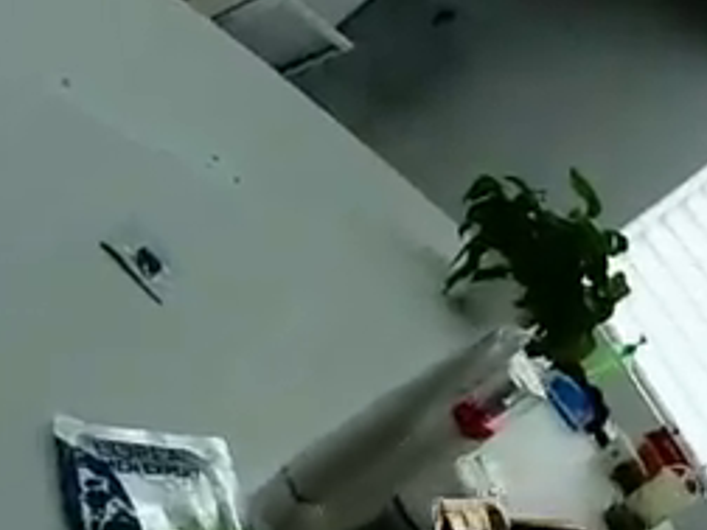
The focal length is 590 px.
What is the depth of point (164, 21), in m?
0.749
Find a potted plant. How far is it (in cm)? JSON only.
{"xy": [556, 253], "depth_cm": 101.0}
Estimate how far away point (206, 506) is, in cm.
29.8
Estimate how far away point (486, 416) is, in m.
0.353
